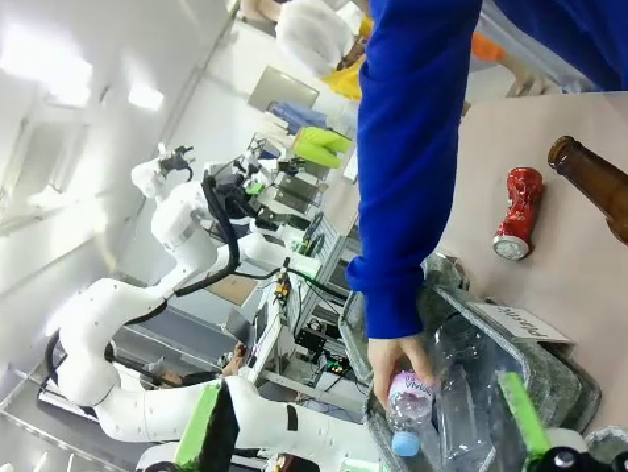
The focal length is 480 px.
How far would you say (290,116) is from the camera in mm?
5922

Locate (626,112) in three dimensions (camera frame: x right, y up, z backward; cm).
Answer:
(39.1, 16.3, -50.0)

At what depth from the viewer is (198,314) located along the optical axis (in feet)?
18.10

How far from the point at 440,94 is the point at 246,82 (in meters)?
5.73

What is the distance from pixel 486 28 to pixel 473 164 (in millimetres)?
1349

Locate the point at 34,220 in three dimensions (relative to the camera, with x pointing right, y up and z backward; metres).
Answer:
(-2.147, 0.142, -3.238)

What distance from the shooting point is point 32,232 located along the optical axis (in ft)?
10.71

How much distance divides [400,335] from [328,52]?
220.6cm

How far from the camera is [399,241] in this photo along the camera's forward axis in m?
0.55

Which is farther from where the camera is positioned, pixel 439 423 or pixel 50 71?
pixel 50 71

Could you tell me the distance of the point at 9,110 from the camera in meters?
2.43

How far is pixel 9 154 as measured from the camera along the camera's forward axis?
2617 mm

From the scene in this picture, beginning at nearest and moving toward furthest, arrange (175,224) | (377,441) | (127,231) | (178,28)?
(377,441) < (175,224) < (178,28) < (127,231)

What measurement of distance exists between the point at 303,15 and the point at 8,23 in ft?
5.41

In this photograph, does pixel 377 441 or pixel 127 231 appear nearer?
pixel 377 441

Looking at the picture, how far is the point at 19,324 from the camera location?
3480 mm

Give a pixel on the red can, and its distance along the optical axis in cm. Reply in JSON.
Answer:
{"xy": [519, 211], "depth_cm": 60.2}

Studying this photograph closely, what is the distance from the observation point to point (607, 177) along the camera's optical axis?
29.2cm
